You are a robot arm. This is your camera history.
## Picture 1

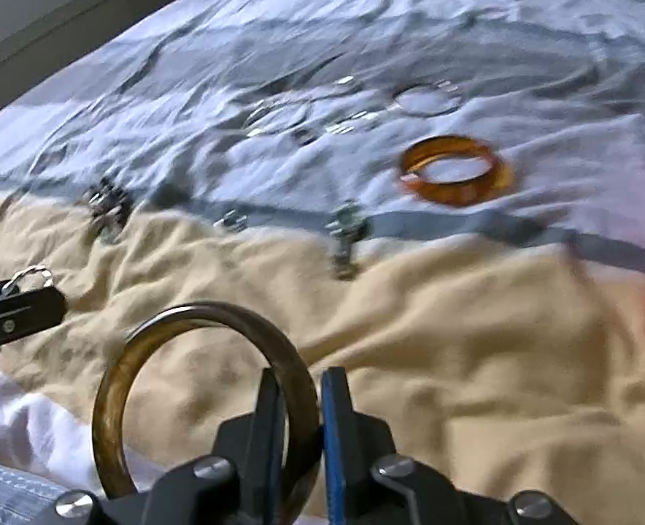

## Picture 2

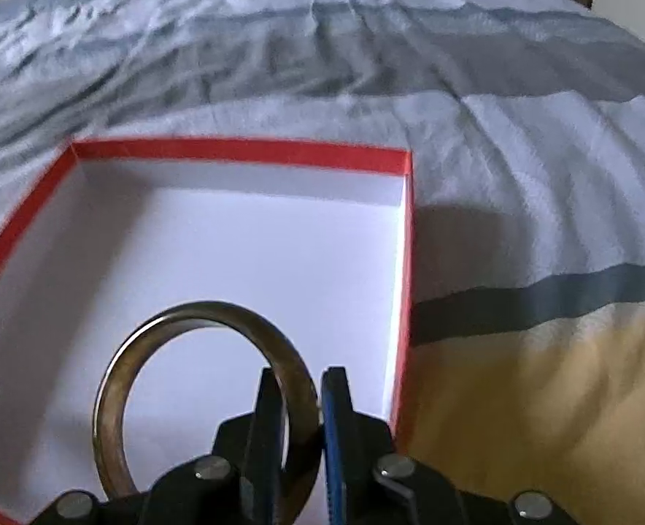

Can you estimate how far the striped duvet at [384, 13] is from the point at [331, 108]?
approximately 25.9 centimetres
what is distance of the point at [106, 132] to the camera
approximately 31.2 centimetres
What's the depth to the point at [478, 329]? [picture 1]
approximately 20.6 centimetres
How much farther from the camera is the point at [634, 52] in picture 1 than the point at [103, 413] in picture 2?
31.2 centimetres
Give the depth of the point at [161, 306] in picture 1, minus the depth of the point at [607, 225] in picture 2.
4.1 centimetres
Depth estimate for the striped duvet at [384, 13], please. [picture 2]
approximately 47.2 centimetres
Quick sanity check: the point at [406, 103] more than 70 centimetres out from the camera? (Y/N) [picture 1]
N
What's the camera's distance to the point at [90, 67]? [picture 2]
approximately 41.9 centimetres
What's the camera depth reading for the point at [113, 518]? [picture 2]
approximately 6.4 centimetres
